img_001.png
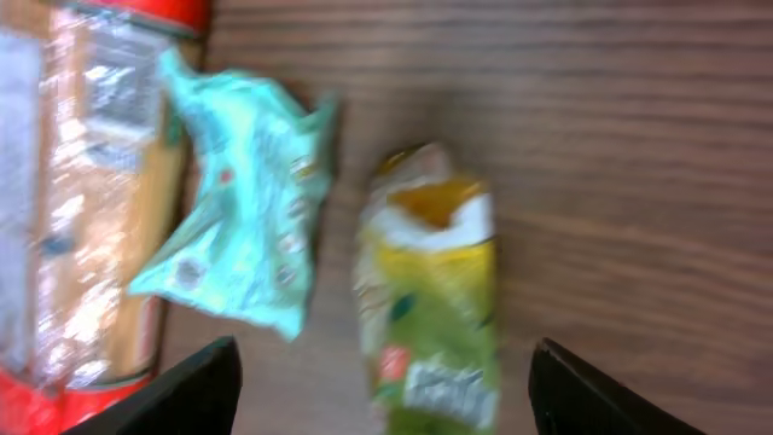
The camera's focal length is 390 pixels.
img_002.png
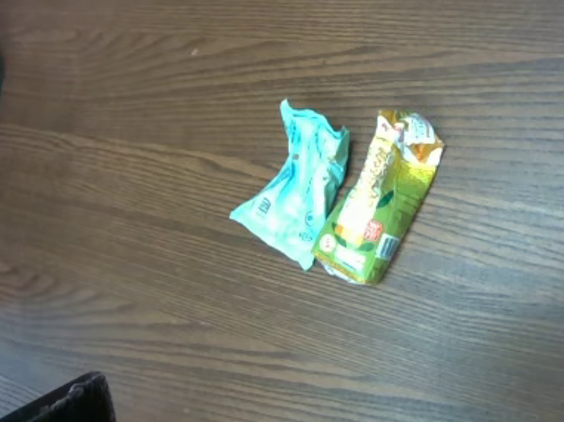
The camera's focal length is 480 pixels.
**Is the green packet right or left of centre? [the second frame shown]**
right

